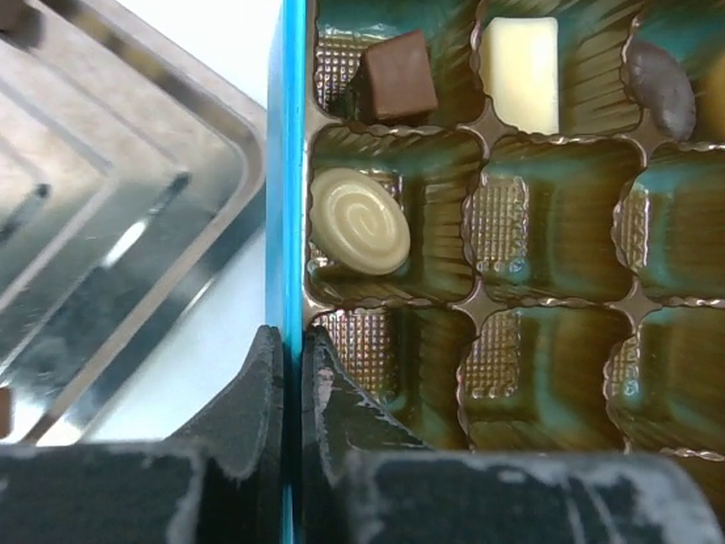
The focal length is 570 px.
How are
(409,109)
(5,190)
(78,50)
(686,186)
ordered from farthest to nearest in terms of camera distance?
(78,50) → (5,190) → (686,186) → (409,109)

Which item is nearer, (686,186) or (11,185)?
(686,186)

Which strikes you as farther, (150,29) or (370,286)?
(150,29)

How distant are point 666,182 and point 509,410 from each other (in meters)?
0.090

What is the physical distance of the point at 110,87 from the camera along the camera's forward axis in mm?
258

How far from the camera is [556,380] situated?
0.184m

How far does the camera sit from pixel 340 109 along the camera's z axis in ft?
0.568

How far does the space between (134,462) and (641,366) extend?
19.4 cm

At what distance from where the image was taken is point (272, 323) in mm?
151

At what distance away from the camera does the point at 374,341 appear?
0.171 m

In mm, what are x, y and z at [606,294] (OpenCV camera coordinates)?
(72, 7, 177)

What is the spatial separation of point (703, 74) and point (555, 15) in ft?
0.169

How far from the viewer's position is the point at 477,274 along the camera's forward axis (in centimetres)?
17.1

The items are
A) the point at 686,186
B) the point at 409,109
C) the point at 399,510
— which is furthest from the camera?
the point at 686,186

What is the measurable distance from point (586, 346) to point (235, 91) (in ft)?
0.605

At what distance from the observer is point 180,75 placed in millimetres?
258

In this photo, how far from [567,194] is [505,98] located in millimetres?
37

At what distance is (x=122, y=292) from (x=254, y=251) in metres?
0.060

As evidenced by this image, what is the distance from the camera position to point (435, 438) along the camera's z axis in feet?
0.570

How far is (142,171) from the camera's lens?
250 mm

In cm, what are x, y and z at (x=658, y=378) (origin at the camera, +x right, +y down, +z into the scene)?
(9.6, 3.4, 19.4)

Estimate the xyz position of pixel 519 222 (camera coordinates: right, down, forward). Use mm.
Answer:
(49, -16, 186)

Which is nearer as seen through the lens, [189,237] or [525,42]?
[525,42]
